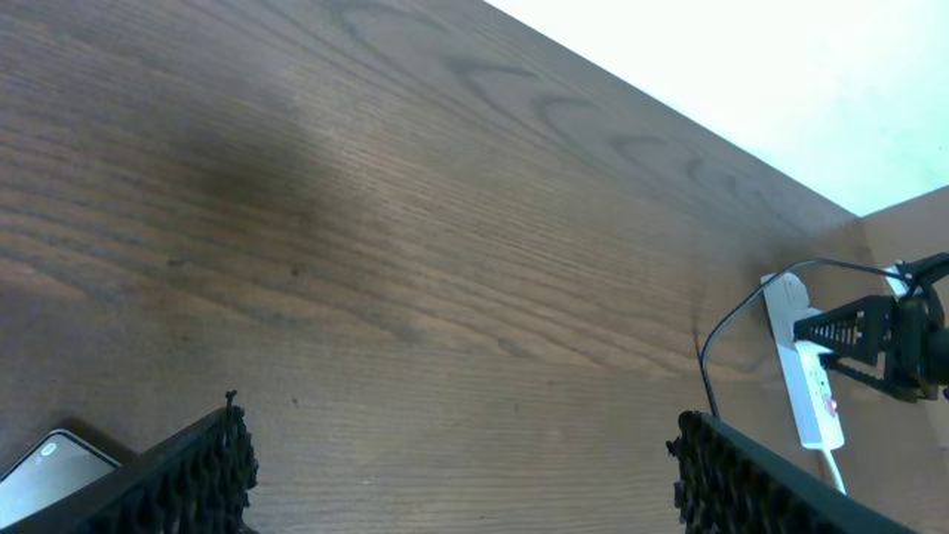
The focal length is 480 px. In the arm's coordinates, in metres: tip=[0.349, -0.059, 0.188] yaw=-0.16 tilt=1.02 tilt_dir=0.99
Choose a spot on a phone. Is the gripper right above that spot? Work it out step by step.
Phone: at (61, 466)
Where the gripper would land: (261, 466)
Error right in the image ≈ -0.080 m
Error up in the image ≈ -0.003 m
Image right, in the arm's axes = (cos(yaw), sin(yaw)) = (cos(-0.16), sin(-0.16)) = (0.987, -0.159)
Image up, in the arm's axes = (-sin(yaw), cos(yaw)) = (0.159, 0.987)
Move = error right × image right + error up × image up = -0.080 × (0.987, -0.159) + (-0.003) × (0.159, 0.987) = (-0.079, 0.010) m
Target = tip + move = (0.349, -0.059) + (-0.079, 0.010) = (0.270, -0.049) m
Distance to move = √((-0.079)² + 0.010²) = 0.080 m
Lined up (within 0.02 m)? 0.080 ≥ 0.02, so no
